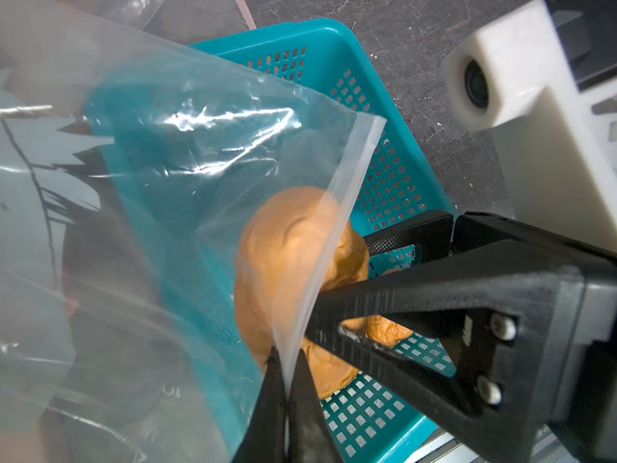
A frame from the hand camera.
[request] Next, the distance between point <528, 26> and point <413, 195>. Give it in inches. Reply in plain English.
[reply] A straight line from point <528, 26> to point <413, 195> would be 8.2 inches long.
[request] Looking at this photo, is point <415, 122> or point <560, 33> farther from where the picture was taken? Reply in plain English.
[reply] Looking at point <415, 122> and point <560, 33>, the one further back is point <415, 122>.
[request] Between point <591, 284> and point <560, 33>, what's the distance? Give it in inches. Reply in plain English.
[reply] The distance separating point <591, 284> and point <560, 33> is roughly 2.9 inches.
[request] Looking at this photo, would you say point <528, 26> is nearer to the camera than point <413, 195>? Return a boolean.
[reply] true
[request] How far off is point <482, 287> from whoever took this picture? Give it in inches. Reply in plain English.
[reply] In camera coordinates, point <482, 287> has a depth of 3.0 inches.
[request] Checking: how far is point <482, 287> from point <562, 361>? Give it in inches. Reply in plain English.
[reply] Between point <482, 287> and point <562, 361>, the distance is 1.0 inches.
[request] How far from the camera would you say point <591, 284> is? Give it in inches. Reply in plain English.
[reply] Point <591, 284> has a depth from the camera of 2.7 inches.
